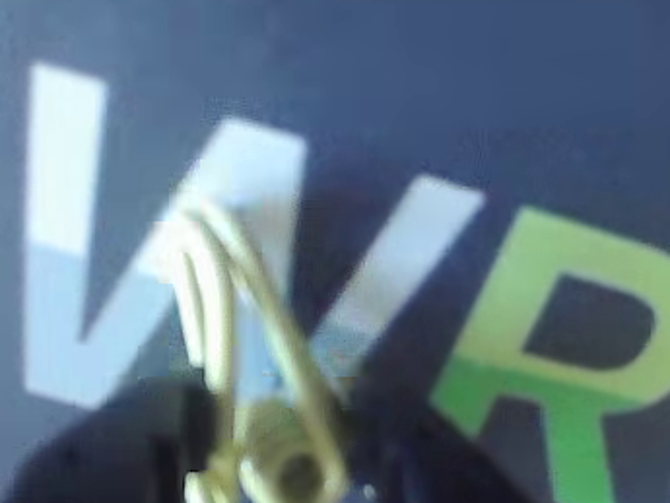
Between the surface at [575, 327] and the surface at [581, 55], the lens is nearest to the surface at [581, 55].
From the viewpoint of this photo, the surface at [414, 362] is 128 millimeters away.
The distance of the surface at [414, 362] from the surface at [387, 204] is about 33 millimeters.
Measured from the camera, the surface at [387, 204] is 112 millimeters away.
From the lens, the surface at [585, 109] is about 110 millimeters away.
